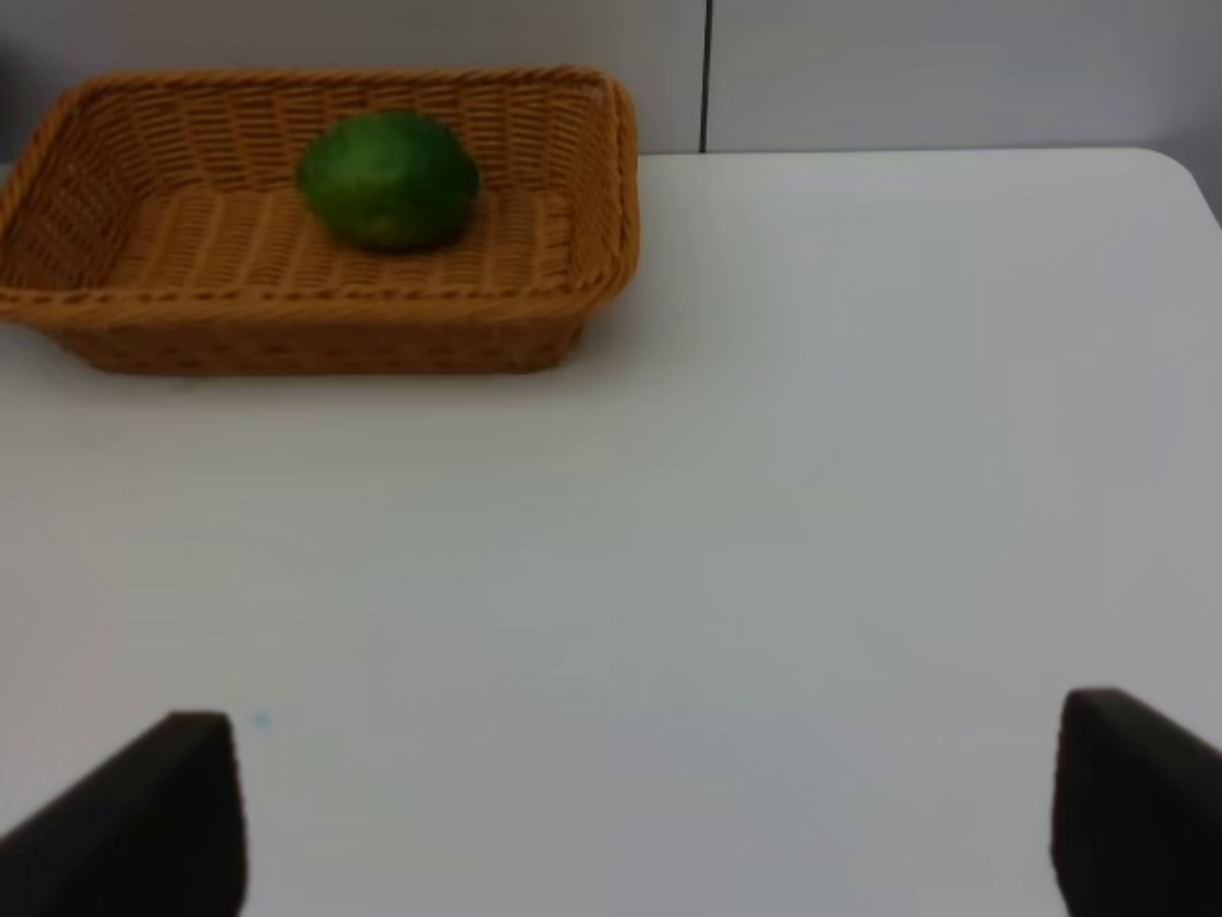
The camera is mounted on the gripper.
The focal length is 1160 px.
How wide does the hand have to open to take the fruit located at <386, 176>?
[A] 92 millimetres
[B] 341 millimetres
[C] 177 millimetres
A
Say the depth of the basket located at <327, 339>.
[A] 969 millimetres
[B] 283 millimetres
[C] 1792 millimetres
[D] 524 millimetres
D
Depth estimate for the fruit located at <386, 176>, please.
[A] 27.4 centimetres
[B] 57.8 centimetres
B
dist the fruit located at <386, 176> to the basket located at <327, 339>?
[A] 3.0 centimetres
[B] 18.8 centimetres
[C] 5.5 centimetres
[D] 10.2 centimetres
D
